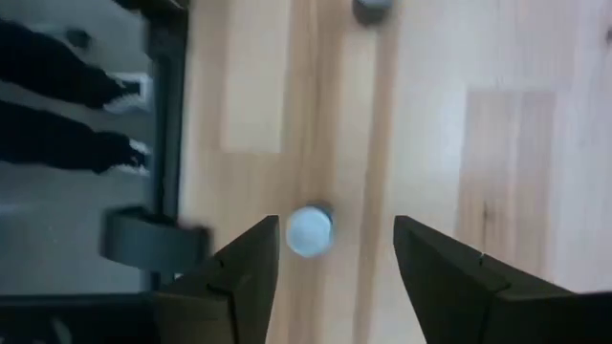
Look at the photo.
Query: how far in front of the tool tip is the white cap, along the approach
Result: Roughly 0.007 meters.
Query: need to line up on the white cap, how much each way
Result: 0.010 meters left and 0.006 meters down, then it's aligned.
